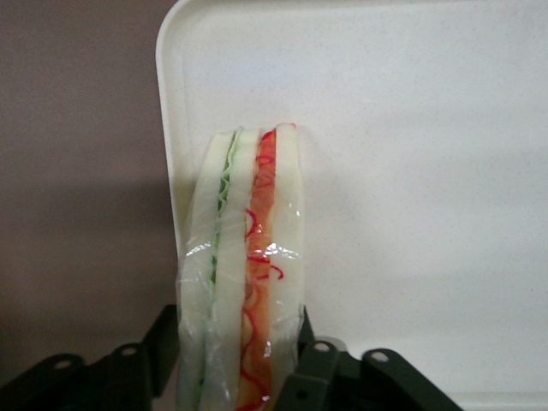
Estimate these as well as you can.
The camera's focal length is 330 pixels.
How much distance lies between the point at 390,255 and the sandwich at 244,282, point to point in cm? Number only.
10.8
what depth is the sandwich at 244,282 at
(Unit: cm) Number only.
13.4
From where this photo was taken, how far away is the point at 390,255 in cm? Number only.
20.3
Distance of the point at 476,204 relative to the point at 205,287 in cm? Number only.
16.2
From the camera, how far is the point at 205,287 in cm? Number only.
13.5
